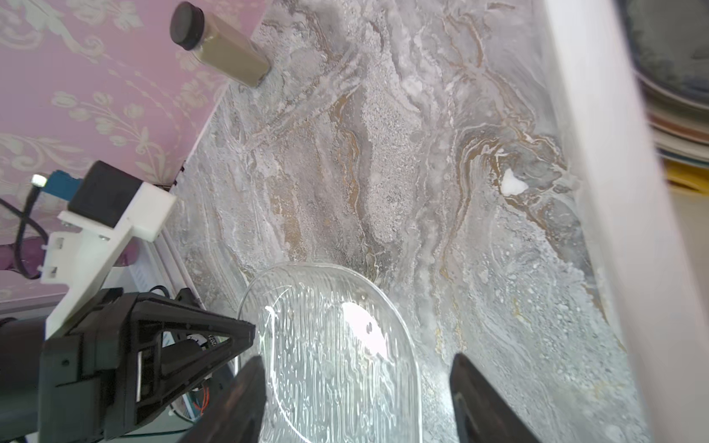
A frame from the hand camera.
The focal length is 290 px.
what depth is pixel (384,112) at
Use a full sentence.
From the lens, pixel (384,112) is about 296 millimeters away.
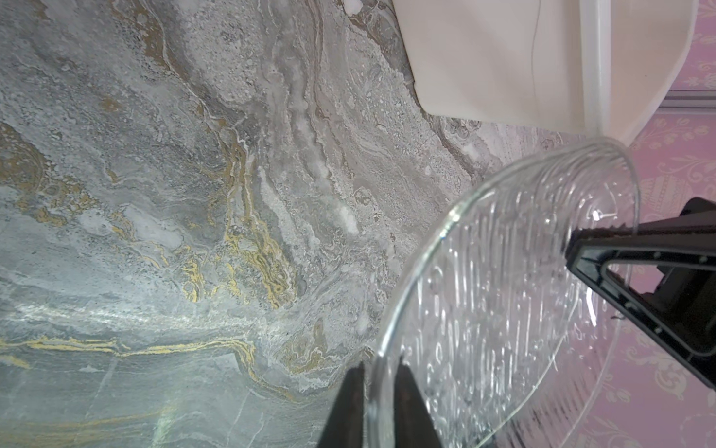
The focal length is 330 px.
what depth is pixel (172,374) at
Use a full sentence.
From the lens, pixel (172,374) is about 258 millimeters away.
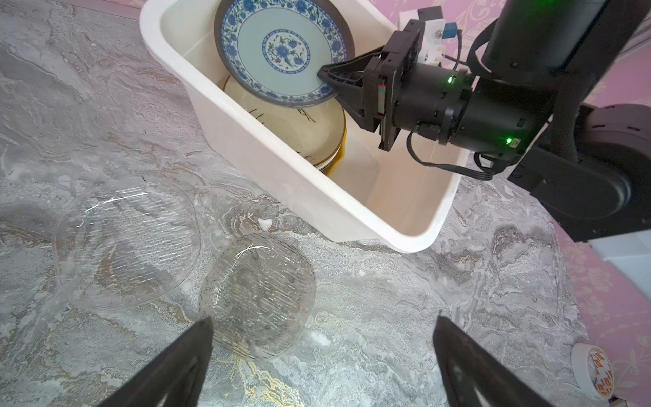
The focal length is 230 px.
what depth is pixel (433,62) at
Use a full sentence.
From the lens, pixel (433,62) is about 237 millimeters away.
